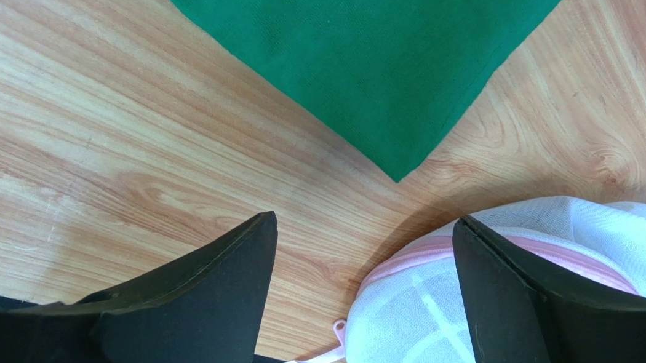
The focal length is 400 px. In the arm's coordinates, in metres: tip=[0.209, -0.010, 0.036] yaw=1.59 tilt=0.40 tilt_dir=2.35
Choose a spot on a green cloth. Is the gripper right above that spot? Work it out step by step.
Green cloth: at (379, 34)
Going straight down, the gripper lands at: (345, 182)
Offset right in the picture: about 0.013 m
Offset up in the picture: about 0.062 m
Picture right, in the arm's axes = (cos(yaw), sin(yaw)) = (cos(1.59), sin(1.59)) = (-0.019, 1.000)
Picture up, in the arm's axes = (-sin(yaw), cos(yaw)) = (-1.000, -0.019)
Move = offset right * picture right + offset up * picture up = 0.013 * (-0.019, 1.000) + 0.062 * (-1.000, -0.019) = (-0.062, 0.012) m
New position = tip + move = (0.209, -0.010) + (-0.062, 0.012) = (0.147, 0.002) m
Length of the move = sqrt((-0.062)^2 + 0.012^2) = 0.063 m
Lined up (within 0.02 m)? 0.063 >= 0.02, so no
